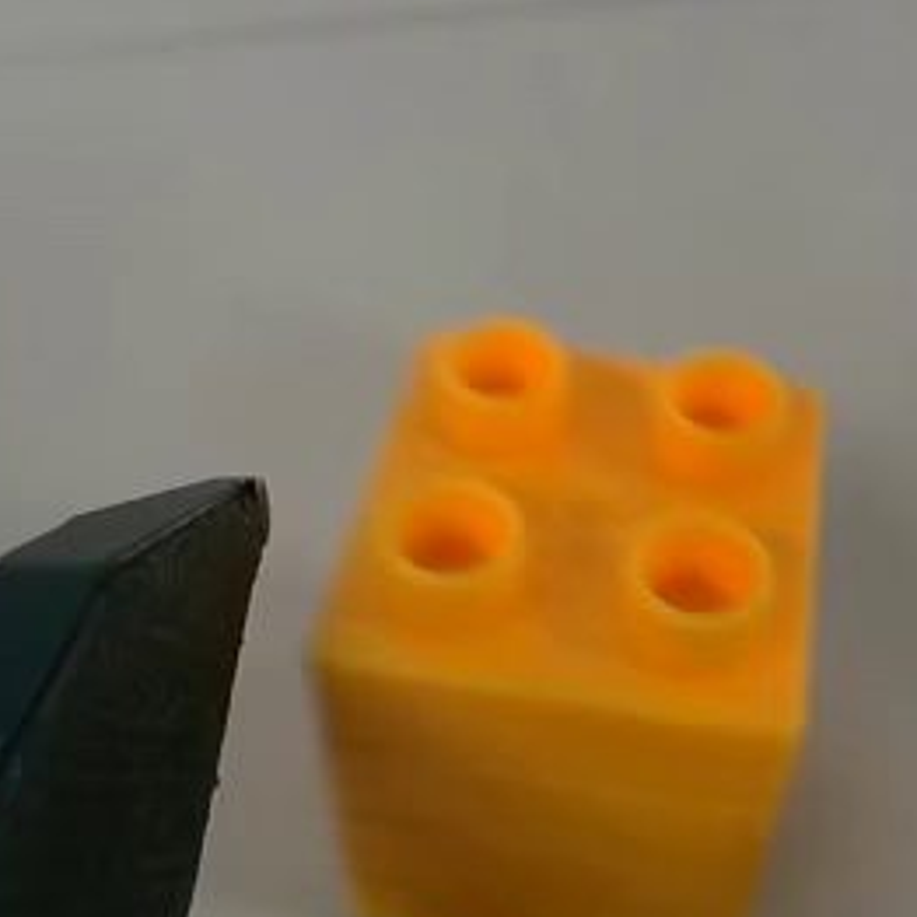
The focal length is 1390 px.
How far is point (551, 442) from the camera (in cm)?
10.8
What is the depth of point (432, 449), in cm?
10.7
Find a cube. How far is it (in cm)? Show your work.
Position in the image: (572, 638)
Edge pixels: (323, 612), (805, 681)
Apparent size = sqrt((805 - 323)^2 + (681 - 612)^2) = 487 px
Real size: about 3.4 cm
Depth = focal length * real size / apparent size = 1390 * 3.4 / 487 = 9.7 cm
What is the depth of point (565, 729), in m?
0.094
